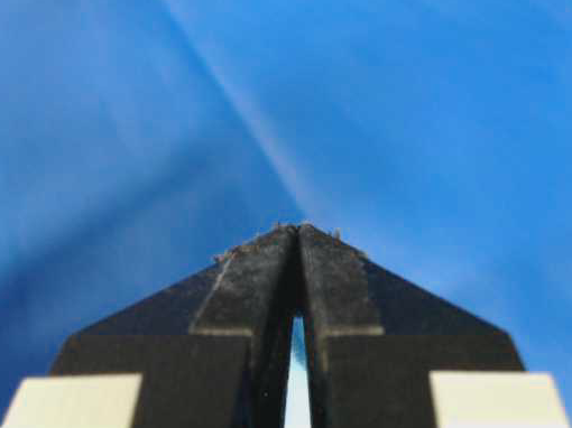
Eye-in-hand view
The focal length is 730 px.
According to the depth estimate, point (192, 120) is 30.7 centimetres from the camera.
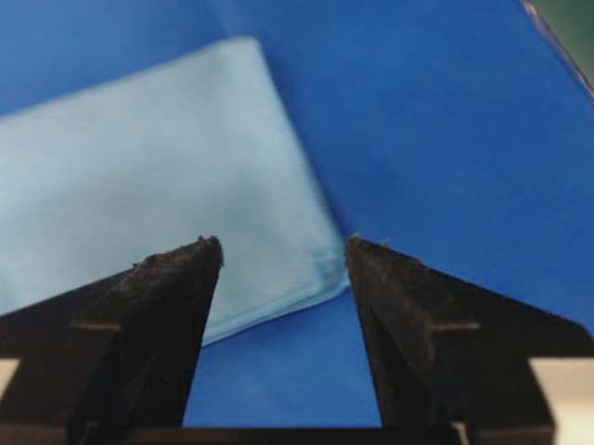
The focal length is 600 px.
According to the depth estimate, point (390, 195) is 29.6 centimetres from the camera.
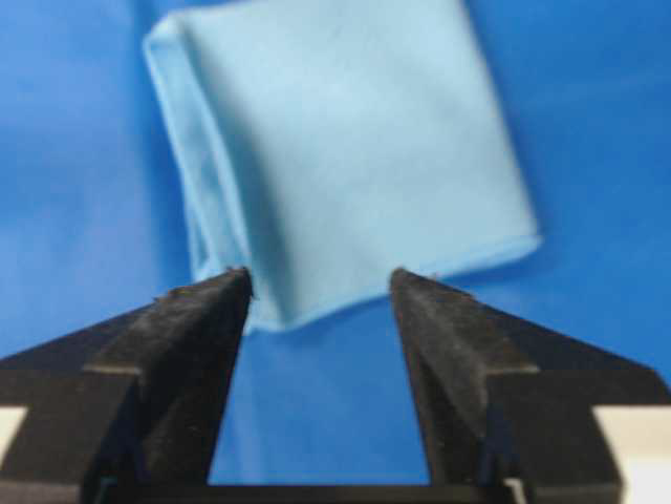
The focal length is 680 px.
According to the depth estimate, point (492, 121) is 30.9 centimetres from the camera.
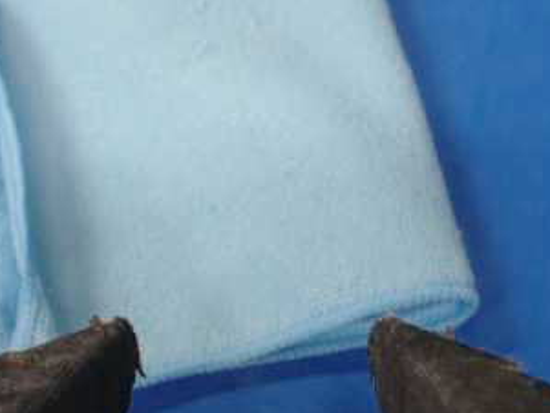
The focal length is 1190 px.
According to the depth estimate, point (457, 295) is 32.4 centimetres from the camera.
